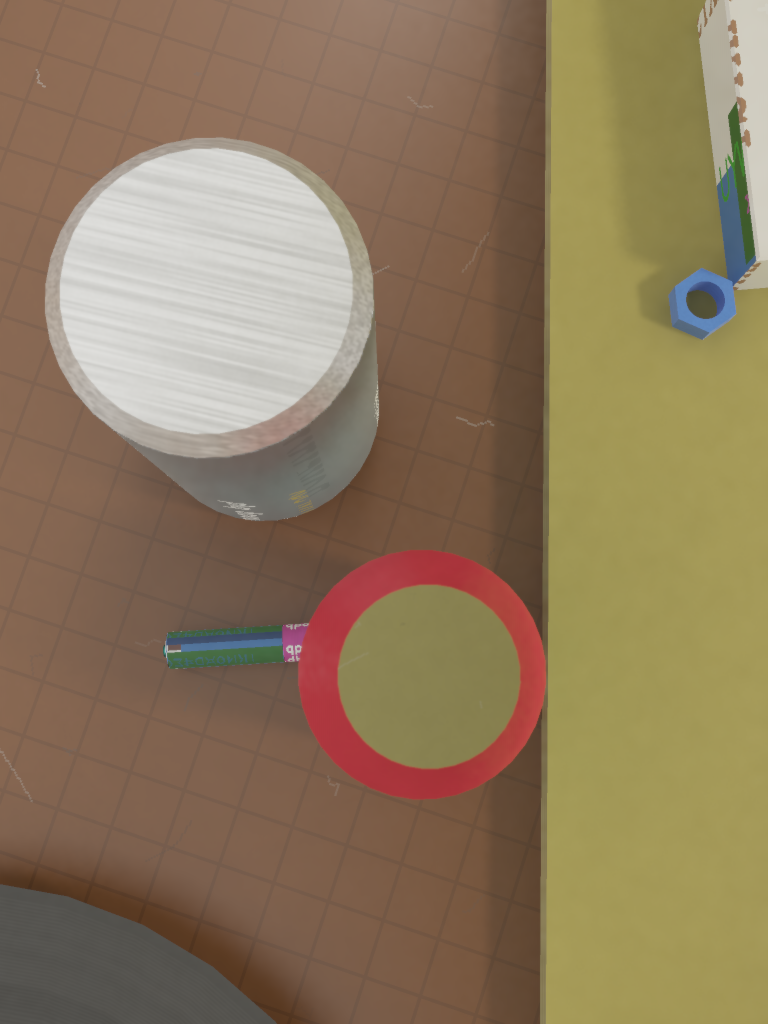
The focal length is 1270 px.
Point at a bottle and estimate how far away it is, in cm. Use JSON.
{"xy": [422, 674], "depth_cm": 20.9}
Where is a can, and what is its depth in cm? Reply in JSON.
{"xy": [222, 323], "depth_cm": 25.0}
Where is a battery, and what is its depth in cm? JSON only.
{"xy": [234, 646], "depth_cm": 35.3}
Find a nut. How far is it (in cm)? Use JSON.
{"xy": [710, 286], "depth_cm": 35.6}
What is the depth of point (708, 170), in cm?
36.5
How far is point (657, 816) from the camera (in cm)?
34.4
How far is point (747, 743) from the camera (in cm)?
34.6
